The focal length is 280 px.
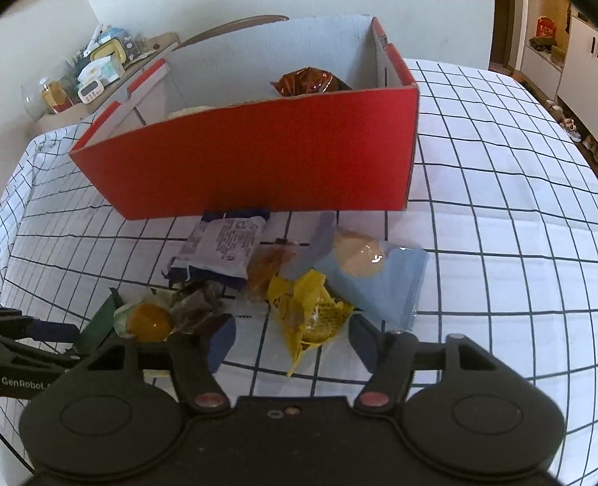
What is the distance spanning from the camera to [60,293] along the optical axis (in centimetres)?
24.1

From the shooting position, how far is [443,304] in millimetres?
164

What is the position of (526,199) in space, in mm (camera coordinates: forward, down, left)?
(188, -52, -218)

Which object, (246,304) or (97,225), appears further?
(97,225)

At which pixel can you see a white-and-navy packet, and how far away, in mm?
[224, 248], 193 mm

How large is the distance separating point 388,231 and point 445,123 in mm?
174

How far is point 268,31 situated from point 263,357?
1.122 ft

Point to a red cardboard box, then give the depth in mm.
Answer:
(261, 157), 171 mm

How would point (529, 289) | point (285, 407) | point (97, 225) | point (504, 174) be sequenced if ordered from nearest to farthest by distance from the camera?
point (285, 407) → point (529, 289) → point (504, 174) → point (97, 225)

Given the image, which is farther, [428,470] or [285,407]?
[285,407]

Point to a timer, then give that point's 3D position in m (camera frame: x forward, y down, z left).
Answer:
[89,87], at (0.550, -0.502, 0.611)

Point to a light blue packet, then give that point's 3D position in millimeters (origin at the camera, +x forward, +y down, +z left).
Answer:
(373, 276), at (171, 14, -51)

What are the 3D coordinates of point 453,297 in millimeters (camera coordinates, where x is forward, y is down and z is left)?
(165, 28, -109)

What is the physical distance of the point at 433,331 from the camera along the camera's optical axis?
157mm

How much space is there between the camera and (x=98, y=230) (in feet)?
0.90

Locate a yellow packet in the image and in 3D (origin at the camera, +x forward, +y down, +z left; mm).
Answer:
(308,310), at (143, 29, -8)

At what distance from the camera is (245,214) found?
222mm

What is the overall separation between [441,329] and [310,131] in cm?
14.6

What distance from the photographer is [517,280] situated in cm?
15.7

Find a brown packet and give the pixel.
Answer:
(308, 82)

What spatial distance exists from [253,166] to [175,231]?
0.365 feet

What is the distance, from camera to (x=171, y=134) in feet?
0.51

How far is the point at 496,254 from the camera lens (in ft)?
0.56
